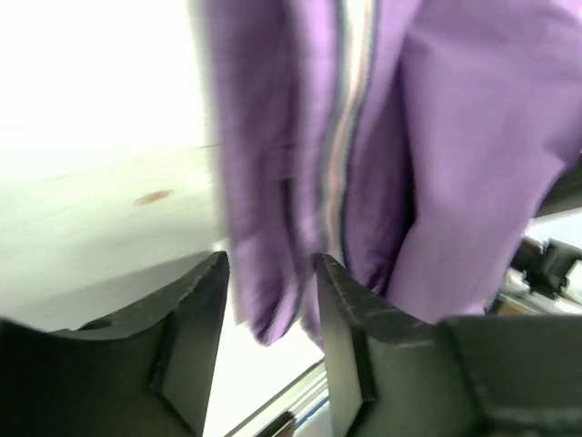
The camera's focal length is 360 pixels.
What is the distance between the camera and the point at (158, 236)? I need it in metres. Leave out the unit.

0.13

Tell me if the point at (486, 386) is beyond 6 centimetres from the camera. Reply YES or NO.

NO.

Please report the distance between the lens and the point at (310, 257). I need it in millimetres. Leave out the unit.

175

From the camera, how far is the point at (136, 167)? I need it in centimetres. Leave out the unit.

11

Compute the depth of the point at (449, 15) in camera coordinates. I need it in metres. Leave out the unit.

0.14

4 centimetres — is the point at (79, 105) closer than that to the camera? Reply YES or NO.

NO.

